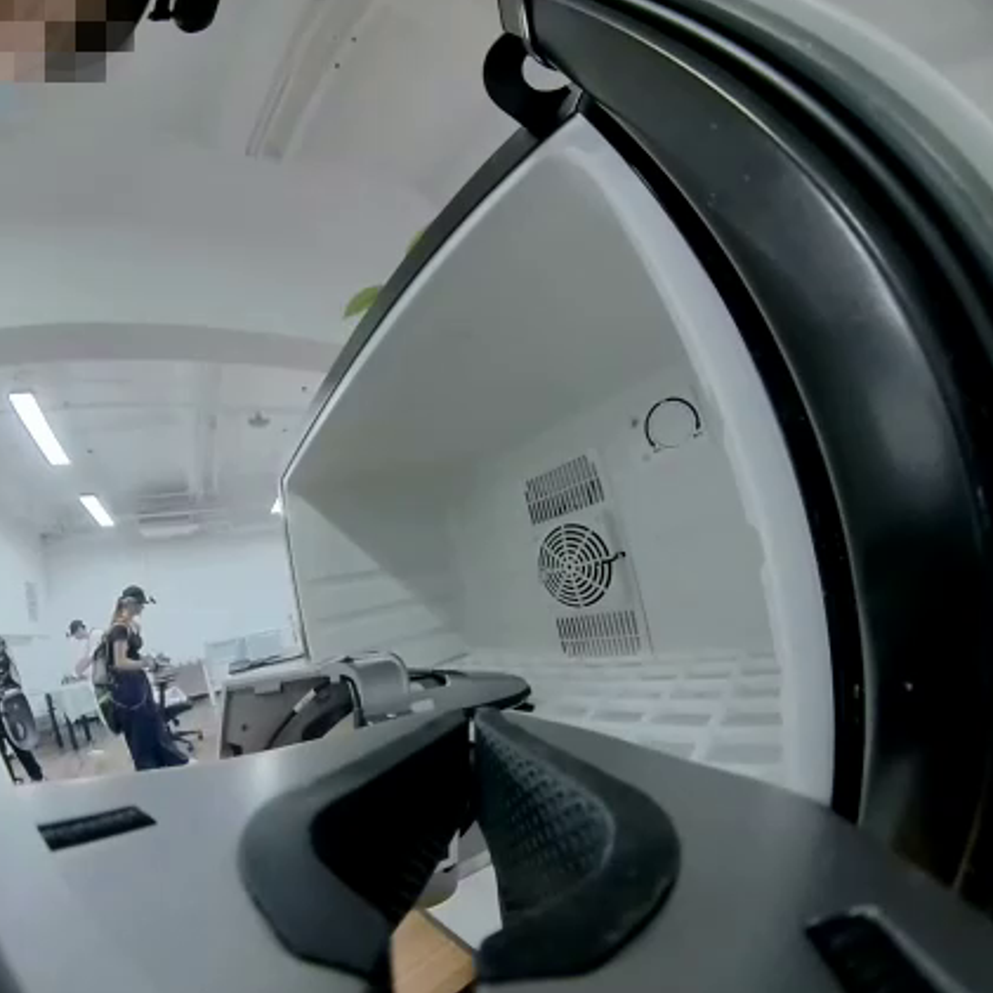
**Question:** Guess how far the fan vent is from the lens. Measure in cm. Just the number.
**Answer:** 32.0

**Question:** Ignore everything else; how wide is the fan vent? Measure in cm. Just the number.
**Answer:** 7.4

